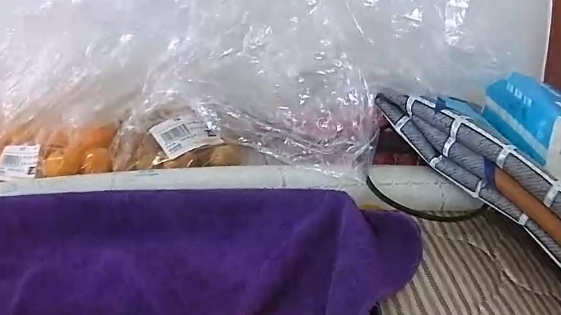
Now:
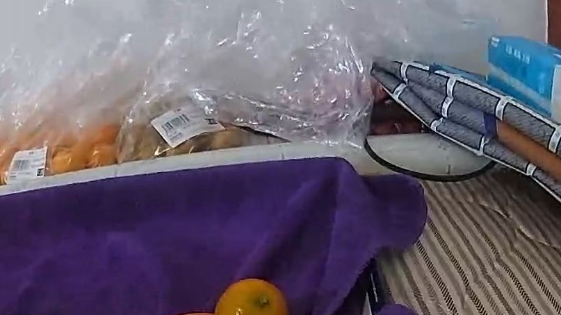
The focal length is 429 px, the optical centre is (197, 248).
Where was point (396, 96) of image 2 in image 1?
[398, 128]
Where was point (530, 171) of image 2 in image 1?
[522, 220]
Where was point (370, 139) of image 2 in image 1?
[370, 171]
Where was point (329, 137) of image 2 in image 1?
[332, 167]
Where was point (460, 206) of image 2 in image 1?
[451, 245]
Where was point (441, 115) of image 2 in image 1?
[442, 153]
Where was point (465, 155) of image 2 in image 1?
[460, 194]
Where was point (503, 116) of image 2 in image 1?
[503, 165]
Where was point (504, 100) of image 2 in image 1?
[506, 149]
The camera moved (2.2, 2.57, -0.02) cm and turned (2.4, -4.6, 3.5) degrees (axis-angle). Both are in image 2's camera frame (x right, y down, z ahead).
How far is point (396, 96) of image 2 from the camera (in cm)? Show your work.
Same point in image 1: (398, 128)
Lens distortion: too large to triangulate
Depth ≈ 29.2 cm
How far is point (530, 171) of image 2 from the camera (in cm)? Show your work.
Same point in image 1: (522, 220)
Lens distortion: too large to triangulate
Depth ≈ 20.5 cm
